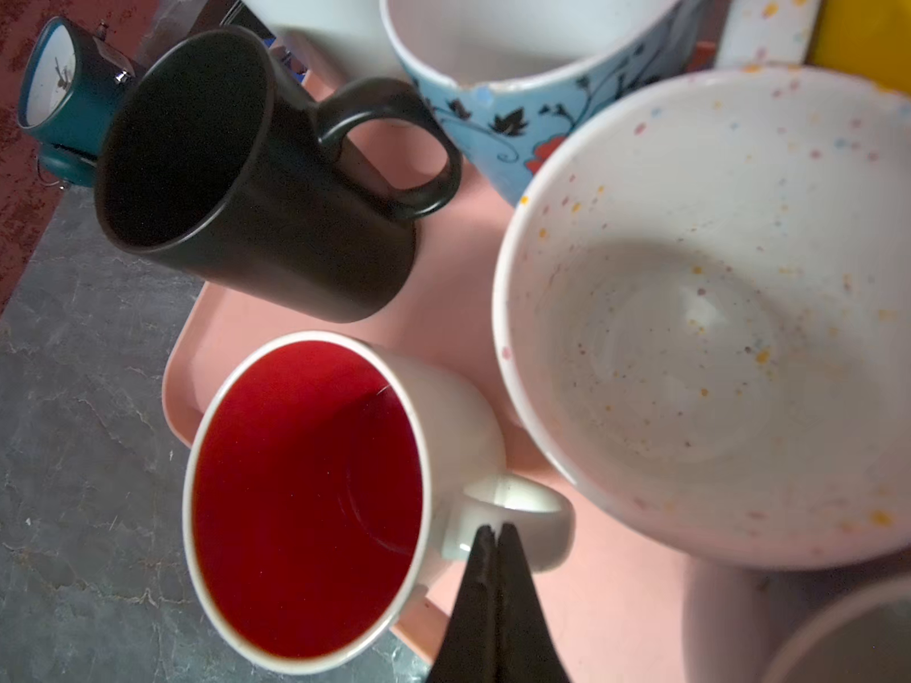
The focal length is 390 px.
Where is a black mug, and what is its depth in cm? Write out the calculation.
Position in the image: (278, 186)
Endpoints: (238, 289), (305, 91)
Size in the image = √((305 - 238)² + (289 - 91)²) = 209 px
True size ≈ 7.3 cm
Distance = focal length · true size / size in the image = 390 · 7.3 / 209 = 13.6 cm
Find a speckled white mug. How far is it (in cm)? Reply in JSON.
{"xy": [767, 311], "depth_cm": 13.8}
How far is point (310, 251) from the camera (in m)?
0.149
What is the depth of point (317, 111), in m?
0.135
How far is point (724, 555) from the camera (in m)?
0.064
